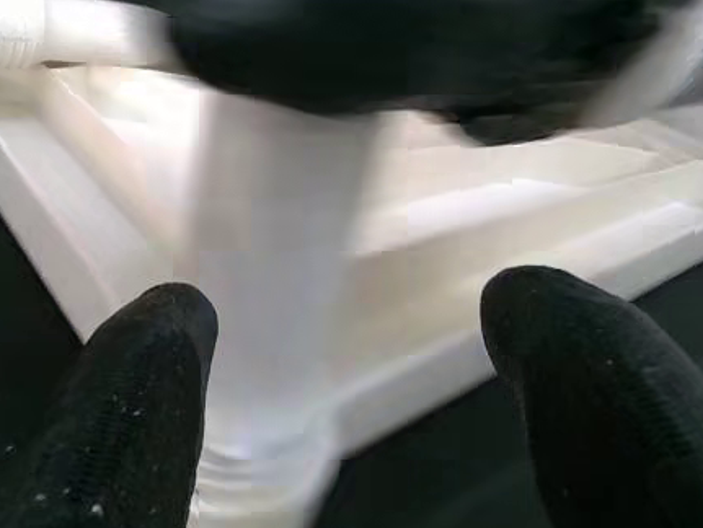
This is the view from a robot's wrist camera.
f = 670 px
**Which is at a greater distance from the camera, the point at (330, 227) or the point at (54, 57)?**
The point at (54, 57).

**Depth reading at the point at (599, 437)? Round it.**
7 cm.

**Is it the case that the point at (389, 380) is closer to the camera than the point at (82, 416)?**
No.

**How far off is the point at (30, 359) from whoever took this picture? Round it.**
21 cm.

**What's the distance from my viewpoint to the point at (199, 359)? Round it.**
9 cm.

